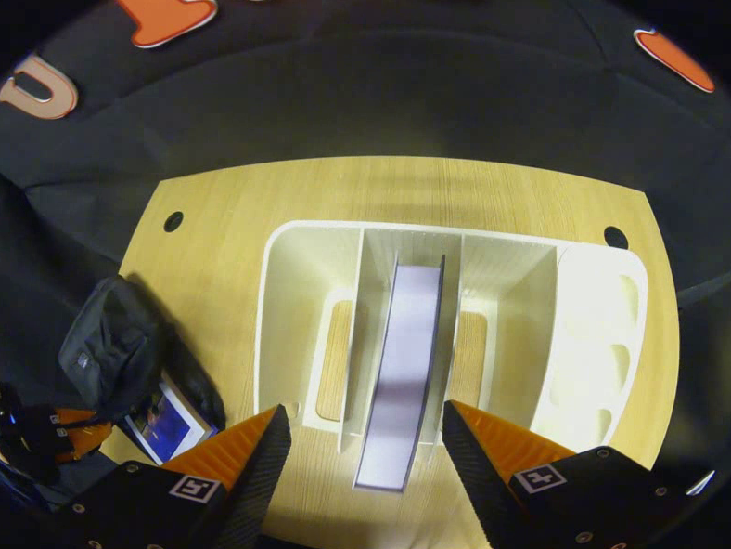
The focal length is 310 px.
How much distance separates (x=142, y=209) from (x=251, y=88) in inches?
26.37

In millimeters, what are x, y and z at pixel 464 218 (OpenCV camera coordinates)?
(147, -95, 420)

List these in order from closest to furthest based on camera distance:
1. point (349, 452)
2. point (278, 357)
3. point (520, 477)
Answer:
point (520, 477) → point (278, 357) → point (349, 452)

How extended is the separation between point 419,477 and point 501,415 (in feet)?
0.47

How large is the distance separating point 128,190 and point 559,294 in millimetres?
947

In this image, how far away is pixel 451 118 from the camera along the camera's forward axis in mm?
337

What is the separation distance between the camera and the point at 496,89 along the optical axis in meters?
0.25

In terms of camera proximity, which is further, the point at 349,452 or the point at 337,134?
the point at 337,134

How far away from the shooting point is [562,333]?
193 millimetres

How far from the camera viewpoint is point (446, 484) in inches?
11.04

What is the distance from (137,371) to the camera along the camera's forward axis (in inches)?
13.36

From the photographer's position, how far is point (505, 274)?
0.913ft

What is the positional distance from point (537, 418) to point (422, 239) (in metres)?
0.19

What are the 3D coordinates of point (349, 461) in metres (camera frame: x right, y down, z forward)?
(-0.018, 0.272, 0.314)

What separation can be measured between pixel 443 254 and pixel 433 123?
24.6 cm

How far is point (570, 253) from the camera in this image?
0.20 metres

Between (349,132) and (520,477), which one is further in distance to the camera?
(349,132)

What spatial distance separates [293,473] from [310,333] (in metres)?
0.24

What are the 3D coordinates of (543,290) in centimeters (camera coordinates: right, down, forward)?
(15.6, 1.3, 22.8)

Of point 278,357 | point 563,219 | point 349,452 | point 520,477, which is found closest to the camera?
point 520,477

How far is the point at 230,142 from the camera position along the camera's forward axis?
1.455 feet

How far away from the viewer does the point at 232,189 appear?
0.54m

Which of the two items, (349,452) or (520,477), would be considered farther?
(349,452)
